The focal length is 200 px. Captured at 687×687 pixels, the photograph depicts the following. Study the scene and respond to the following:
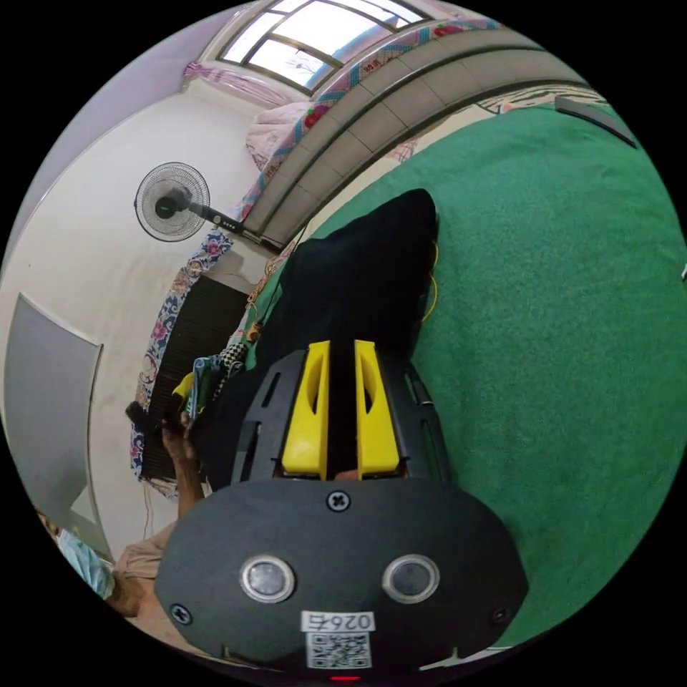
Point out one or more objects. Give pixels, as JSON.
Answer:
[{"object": "pants", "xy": [366, 271]}]

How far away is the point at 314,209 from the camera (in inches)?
54.46

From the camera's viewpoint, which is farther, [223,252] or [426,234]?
[223,252]

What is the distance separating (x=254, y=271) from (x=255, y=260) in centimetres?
13.0

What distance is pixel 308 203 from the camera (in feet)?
4.387

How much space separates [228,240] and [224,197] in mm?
663

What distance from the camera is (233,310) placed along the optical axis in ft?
5.021

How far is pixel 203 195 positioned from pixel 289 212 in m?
0.705

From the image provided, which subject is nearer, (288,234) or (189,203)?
(189,203)

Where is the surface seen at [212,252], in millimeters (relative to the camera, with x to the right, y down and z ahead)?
(-1181, -851, 1445)

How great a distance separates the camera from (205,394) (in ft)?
2.594

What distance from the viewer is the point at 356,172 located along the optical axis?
104.3cm

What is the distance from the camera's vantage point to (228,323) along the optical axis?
4.916ft

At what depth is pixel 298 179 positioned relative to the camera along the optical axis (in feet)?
3.728

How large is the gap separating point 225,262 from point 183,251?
0.425 m

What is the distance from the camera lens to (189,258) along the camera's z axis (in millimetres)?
1313

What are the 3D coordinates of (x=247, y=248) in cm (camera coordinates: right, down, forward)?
(-98.7, -100.0, 174.9)

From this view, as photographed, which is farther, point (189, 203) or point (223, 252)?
point (223, 252)
